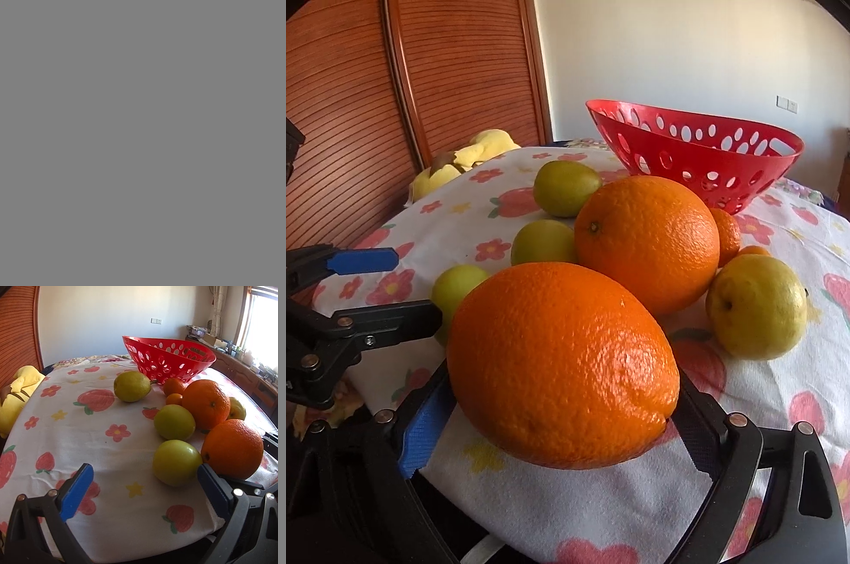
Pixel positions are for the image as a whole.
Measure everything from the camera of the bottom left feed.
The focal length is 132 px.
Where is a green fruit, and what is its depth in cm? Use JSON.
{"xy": [176, 462], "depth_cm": 11.9}
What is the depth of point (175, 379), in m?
0.246
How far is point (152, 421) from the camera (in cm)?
21.5
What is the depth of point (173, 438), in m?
0.169
